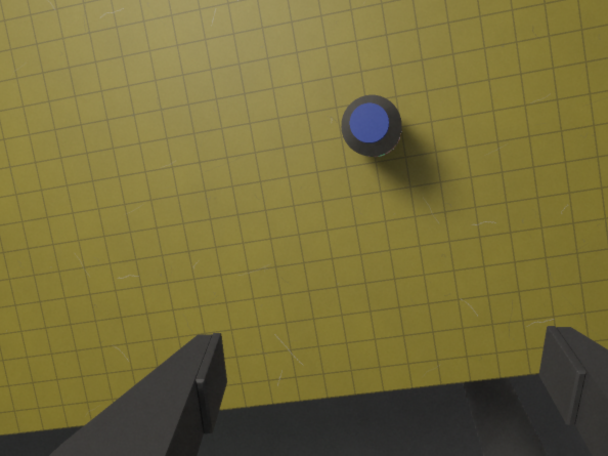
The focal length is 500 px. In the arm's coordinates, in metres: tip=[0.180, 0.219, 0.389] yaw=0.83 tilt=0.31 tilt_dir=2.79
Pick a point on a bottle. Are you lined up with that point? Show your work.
Bottle: pixel (372, 126)
Where the gripper would land: (394, 208)
Gap right in the picture ≈ -0.016 m
Gap up in the picture ≈ 0.074 m
Picture right, in the arm's axes = (cos(yaw), sin(yaw)) = (cos(0.83), sin(0.83)) = (0.675, 0.738)
Picture up, in the arm's axes = (-sin(yaw), cos(yaw)) = (-0.738, 0.675)
Move = gap right × picture right + gap up × picture up = -0.016 × (0.675, 0.738) + 0.074 × (-0.738, 0.675) = (-0.065, 0.038) m
New position = tip + move = (0.180, 0.219) + (-0.065, 0.038) = (0.115, 0.257) m
Length of the move = √((-0.065)² + 0.038²) = 0.075 m
Lined up (within 0.02 m)? 0.075 ≥ 0.02, so no
